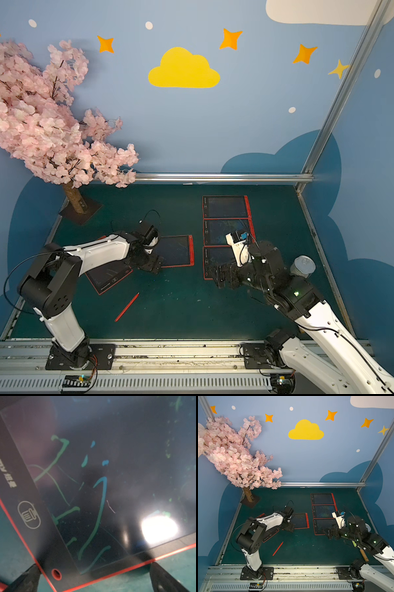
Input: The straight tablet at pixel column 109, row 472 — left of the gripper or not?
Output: nope
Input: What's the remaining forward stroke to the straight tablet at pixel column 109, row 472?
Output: 0.6 inches
